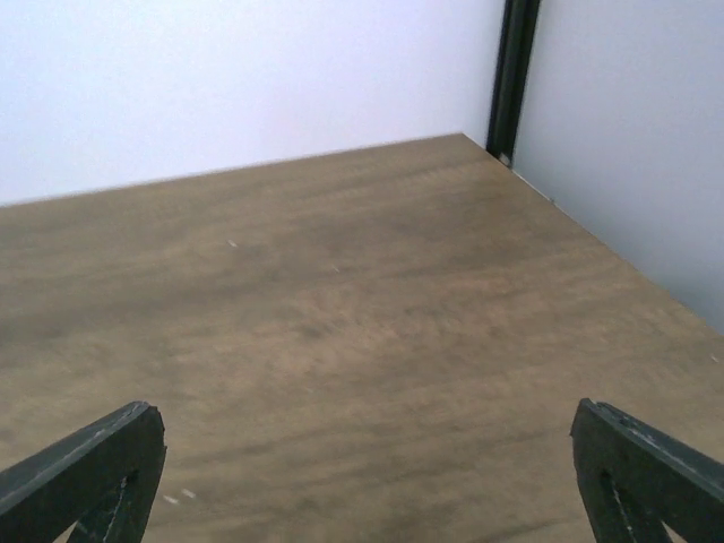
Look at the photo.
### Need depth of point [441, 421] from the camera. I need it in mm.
Looking through the camera, point [441, 421] is about 242 millimetres away.

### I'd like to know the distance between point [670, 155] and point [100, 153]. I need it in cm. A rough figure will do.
The actual distance between point [670, 155] and point [100, 153] is close to 55 centimetres.

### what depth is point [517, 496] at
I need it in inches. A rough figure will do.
The distance from the camera to point [517, 496] is 8 inches.

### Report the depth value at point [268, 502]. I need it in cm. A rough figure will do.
The camera is separated from point [268, 502] by 21 centimetres.

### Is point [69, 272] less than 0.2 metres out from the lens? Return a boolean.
false

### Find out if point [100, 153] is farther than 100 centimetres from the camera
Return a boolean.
false

